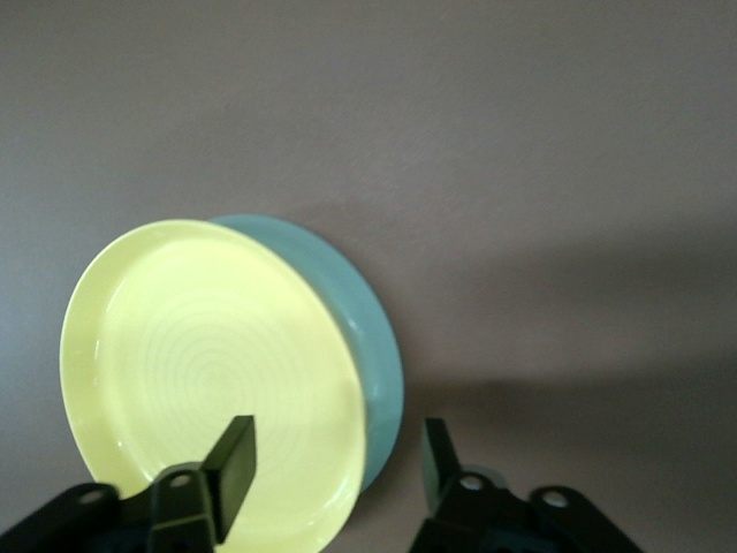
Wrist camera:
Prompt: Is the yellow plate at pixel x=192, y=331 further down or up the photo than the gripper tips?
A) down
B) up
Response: B)

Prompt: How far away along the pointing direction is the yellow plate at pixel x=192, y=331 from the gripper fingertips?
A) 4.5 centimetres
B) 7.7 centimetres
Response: B)

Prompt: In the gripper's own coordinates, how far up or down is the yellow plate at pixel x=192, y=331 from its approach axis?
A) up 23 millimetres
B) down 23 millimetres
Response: A)

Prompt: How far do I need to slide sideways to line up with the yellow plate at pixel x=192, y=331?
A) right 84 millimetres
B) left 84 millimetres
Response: B)

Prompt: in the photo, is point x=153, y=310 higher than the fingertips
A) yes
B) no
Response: A)

